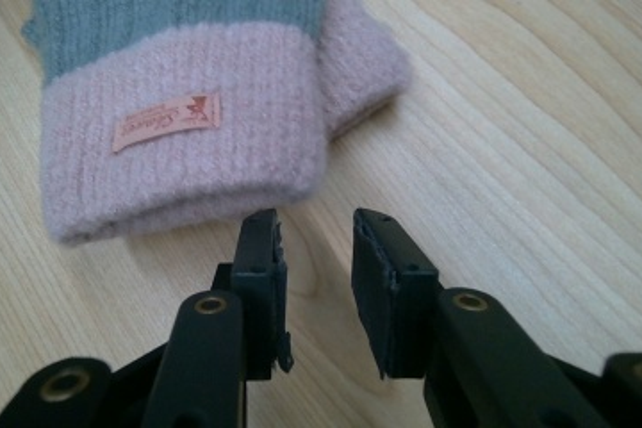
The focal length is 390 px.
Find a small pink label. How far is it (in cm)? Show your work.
Position in the image: (184, 113)
Edges: (115, 133), (219, 107)
Apparent size = sqrt((219 - 115)**2 + (133 - 107)**2) = 107 px
Real size ~ 3.0 cm
Distance from the camera = focal length * real size / apparent size = 390 * 3.0 / 107 = 10.9 cm
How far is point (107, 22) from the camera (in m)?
0.128
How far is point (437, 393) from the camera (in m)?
0.069
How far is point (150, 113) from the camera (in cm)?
10.6
